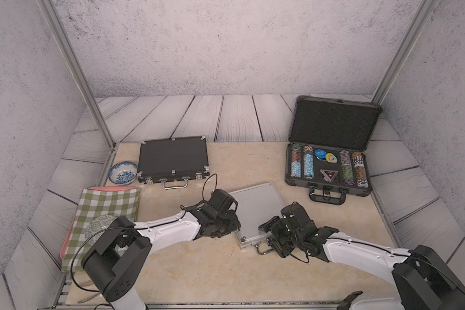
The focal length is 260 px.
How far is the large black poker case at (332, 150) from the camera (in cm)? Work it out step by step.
Opposite edges: (324, 203), (339, 98)
Actual size ≈ 42.6 cm
Size in pixels = √((339 − 324)² + (203 − 98)²) = 106 px
Distance from the camera = focal length × actual size / size in pixels = 260 × 42.6 / 106 = 104.5 cm
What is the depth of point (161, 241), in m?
0.530
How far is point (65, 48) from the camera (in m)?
0.893
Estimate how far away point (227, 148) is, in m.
1.224
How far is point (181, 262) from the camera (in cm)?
87.1
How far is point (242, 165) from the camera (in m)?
1.149
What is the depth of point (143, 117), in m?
1.155
